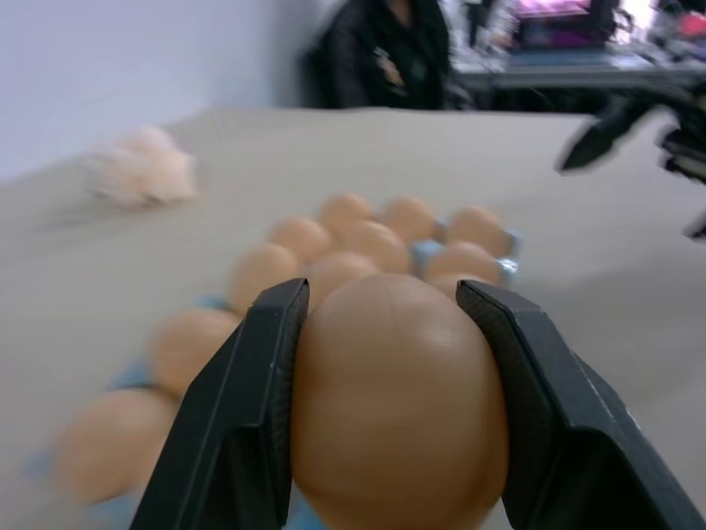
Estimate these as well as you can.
how far apart the spot at pixel (x=351, y=292) and the tan oval egg at pixel (x=397, y=410)

about 0.028 m

Distance of the spot at pixel (x=445, y=329) relative to the spot at pixel (x=305, y=228)?

about 0.205 m

From the camera, how far is the spot at pixel (x=489, y=412)?

about 0.071 m

How long would a straight line from the spot at pixel (x=292, y=288) to the spot at pixel (x=364, y=424) be?

about 0.034 m

how far apart the spot at pixel (x=489, y=412) and the spot at pixel (x=309, y=422)

about 0.030 m

